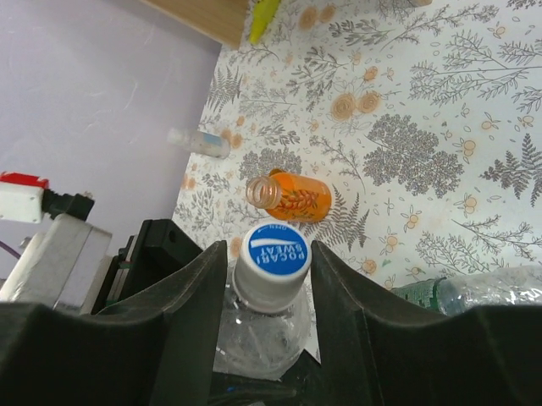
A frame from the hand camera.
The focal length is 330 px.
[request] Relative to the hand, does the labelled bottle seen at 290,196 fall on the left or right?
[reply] For alignment with the labelled bottle seen at 290,196, the direction of travel is right.
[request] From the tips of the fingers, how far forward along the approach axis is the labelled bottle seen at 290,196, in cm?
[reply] Ignoring sideways offset, the labelled bottle seen at 290,196 is ahead of the fingertips along the gripper's pointing direction by 19.3 centimetres.
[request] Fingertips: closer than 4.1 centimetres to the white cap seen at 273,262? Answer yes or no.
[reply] Yes
